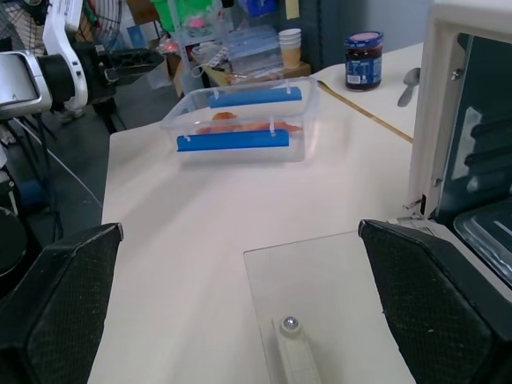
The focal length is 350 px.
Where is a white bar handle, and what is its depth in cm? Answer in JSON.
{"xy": [304, 374], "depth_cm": 20.6}
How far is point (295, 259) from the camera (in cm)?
30.6
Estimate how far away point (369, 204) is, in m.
0.342
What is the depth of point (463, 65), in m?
0.199
